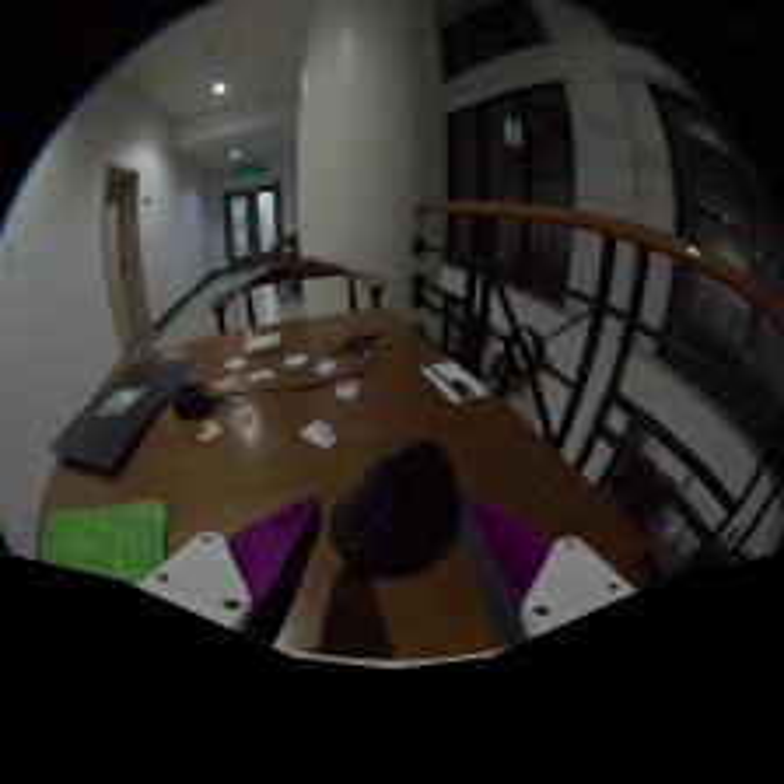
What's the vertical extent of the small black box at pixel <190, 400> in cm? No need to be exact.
3
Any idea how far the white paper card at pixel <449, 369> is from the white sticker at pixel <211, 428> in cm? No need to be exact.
35
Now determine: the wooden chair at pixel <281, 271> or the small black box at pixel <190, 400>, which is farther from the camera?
wooden chair
